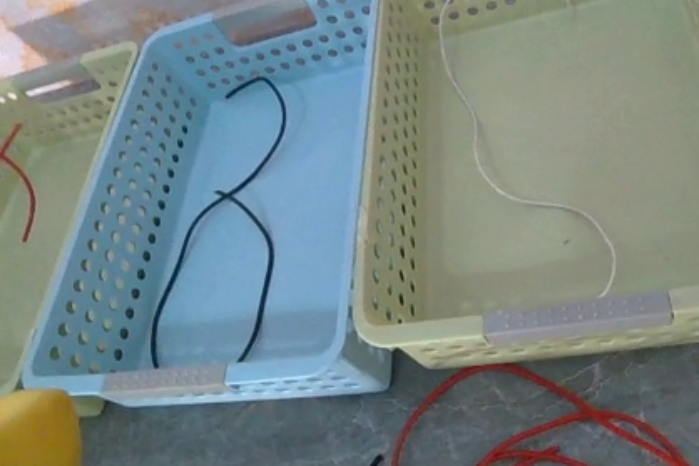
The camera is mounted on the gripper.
How far forward must the end effector still travel before its fingertips come level with the yellow basket near (626,106) (inches)?
13.1
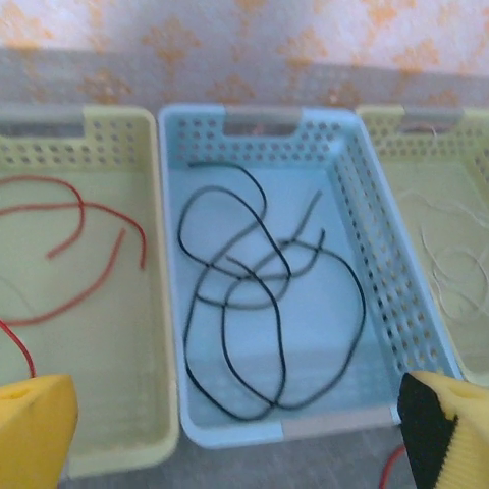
How far forward must the end effector still travel before its fingertips come level with the blue basket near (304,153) (inches)?
15.1
